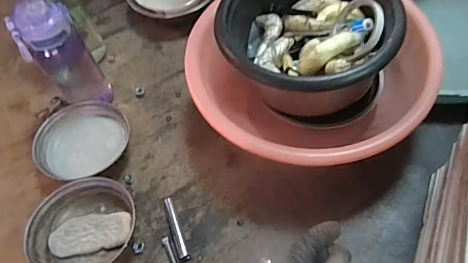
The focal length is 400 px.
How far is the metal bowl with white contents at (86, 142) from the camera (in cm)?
65.3
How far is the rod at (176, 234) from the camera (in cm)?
58.9
